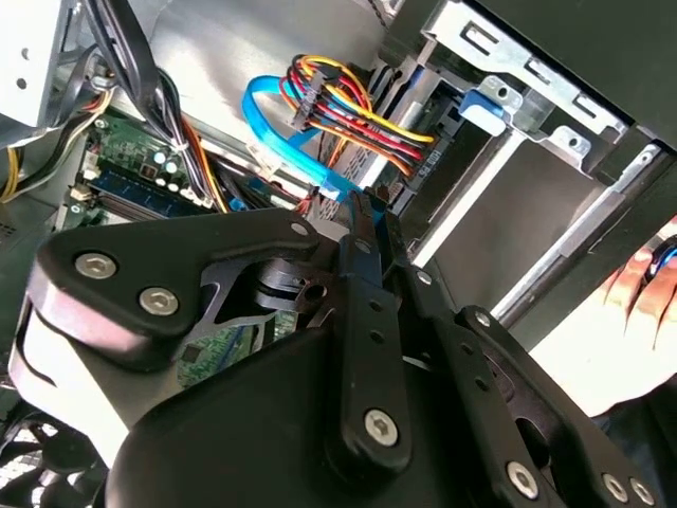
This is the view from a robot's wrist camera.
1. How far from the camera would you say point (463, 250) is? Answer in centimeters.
about 26.9 centimeters
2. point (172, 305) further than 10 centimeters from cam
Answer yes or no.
no
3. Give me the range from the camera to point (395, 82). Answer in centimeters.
about 20.3 centimeters
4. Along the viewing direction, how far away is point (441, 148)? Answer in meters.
about 0.154 meters
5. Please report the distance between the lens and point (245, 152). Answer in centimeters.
about 31.0 centimeters
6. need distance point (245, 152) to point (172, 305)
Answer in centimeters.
about 25.4 centimeters
